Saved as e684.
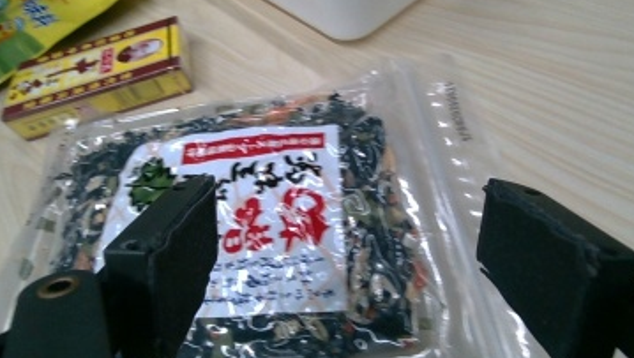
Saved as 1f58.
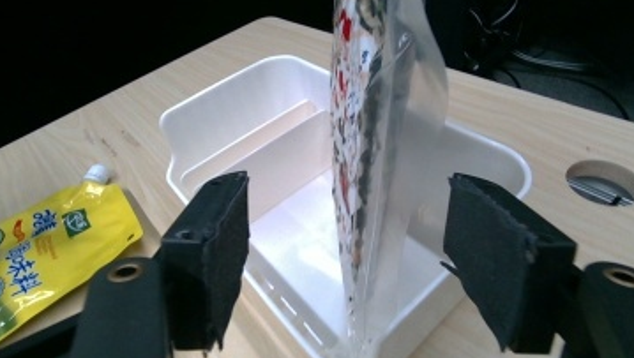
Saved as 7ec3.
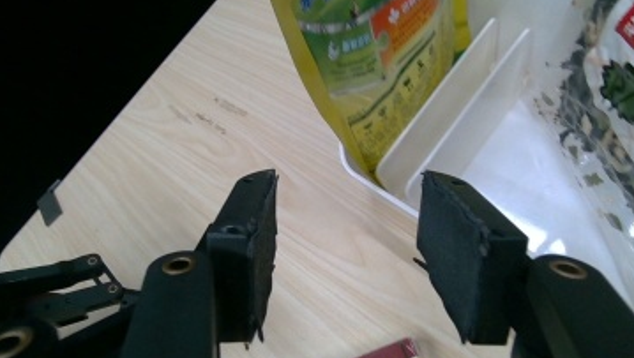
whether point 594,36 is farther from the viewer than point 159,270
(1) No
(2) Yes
2
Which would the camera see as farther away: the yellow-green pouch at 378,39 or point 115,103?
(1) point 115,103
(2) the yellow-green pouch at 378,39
1
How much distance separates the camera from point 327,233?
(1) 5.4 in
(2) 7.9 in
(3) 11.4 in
3
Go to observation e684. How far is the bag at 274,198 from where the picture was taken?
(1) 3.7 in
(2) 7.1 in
2
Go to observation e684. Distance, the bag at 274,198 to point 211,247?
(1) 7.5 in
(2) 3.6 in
2
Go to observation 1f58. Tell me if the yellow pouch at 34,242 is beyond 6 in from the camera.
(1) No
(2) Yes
2
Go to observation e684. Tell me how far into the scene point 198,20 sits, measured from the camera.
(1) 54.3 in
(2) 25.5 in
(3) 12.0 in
3
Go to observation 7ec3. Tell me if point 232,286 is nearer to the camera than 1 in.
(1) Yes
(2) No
2
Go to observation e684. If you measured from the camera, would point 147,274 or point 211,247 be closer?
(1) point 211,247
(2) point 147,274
2
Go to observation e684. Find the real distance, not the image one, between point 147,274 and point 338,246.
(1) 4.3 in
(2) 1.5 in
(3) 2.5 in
1
